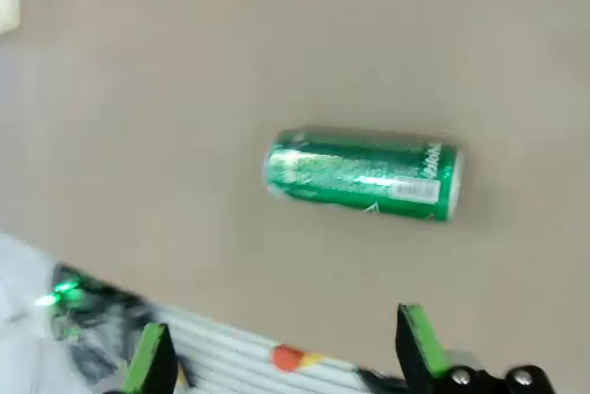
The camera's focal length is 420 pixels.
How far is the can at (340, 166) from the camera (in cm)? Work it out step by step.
True span ≈ 13.5 cm
Opposite edges: (267, 156), (460, 183)
Span in the image = √((460 - 267)² + (183 - 156)²) = 195 px
Distance from the camera = focal length × true span / span in the image = 420 × 13.5 / 195 = 29.1 cm
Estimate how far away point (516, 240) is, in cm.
28.1
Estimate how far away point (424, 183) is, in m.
0.252
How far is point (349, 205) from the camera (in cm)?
27.9
